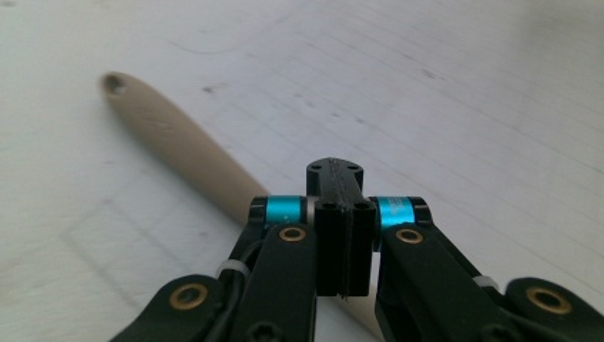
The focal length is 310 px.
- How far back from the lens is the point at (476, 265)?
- 13.6 centimetres
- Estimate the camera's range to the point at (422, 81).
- 20.6 centimetres
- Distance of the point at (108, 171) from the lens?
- 14.1 centimetres
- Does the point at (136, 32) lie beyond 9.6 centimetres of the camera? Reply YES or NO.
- YES
